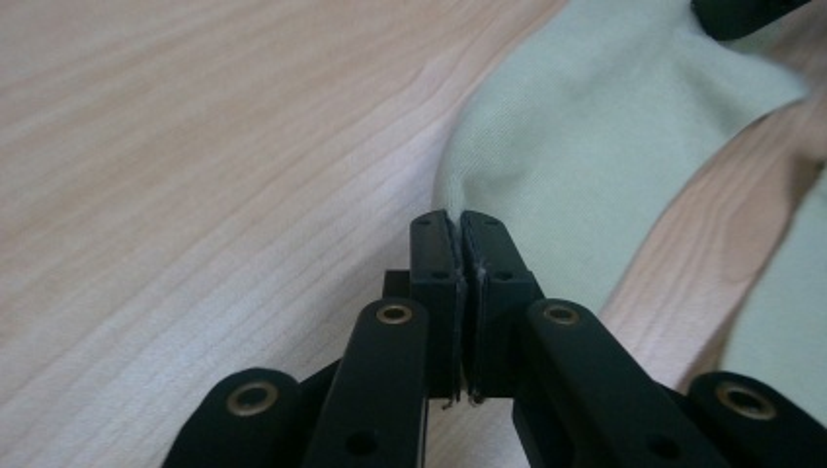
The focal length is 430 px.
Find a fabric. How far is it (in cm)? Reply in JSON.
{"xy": [619, 98], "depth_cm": 15.1}
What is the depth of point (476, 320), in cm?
7.9
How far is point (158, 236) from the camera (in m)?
0.131
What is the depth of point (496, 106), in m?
0.124
